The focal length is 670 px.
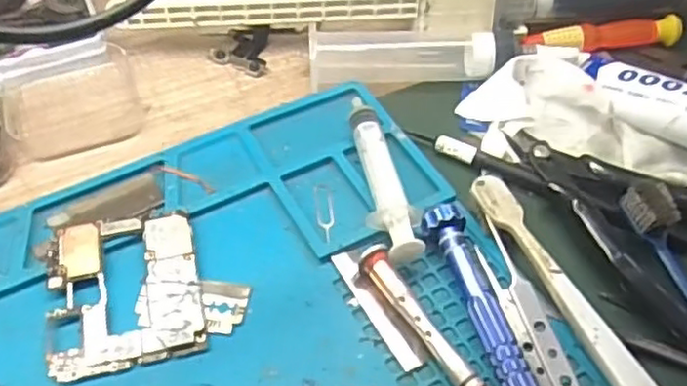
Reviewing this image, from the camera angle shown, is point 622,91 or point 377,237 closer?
point 377,237

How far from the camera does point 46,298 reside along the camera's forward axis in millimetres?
264

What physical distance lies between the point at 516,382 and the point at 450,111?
0.149 meters

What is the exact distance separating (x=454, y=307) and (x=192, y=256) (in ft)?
0.352

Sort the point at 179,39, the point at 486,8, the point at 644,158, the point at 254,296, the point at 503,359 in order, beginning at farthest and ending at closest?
1. the point at 179,39
2. the point at 486,8
3. the point at 644,158
4. the point at 254,296
5. the point at 503,359

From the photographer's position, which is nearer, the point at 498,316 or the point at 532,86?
the point at 498,316

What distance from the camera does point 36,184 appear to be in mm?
314

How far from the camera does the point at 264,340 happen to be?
0.255m

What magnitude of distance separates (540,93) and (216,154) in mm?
162

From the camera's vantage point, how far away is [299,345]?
0.834ft

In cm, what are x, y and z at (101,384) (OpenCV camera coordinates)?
(-8.7, 6.9, 24.3)

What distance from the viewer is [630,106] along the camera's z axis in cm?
31.6

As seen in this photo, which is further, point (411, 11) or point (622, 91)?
point (411, 11)

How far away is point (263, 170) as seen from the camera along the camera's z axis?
1.006ft

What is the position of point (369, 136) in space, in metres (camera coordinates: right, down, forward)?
(0.012, -0.025, 0.305)

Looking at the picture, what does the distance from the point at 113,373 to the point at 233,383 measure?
4.4 centimetres

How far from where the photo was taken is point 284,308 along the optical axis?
0.265 metres

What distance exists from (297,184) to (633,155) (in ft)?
0.513

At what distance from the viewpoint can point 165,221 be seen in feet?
0.930

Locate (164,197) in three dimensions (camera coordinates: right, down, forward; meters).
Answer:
(-0.078, 0.002, 0.295)

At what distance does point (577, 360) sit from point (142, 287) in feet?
0.556

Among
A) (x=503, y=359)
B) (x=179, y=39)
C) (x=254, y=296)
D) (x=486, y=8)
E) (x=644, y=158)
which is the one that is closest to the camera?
(x=503, y=359)

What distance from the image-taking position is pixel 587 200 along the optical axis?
0.949ft
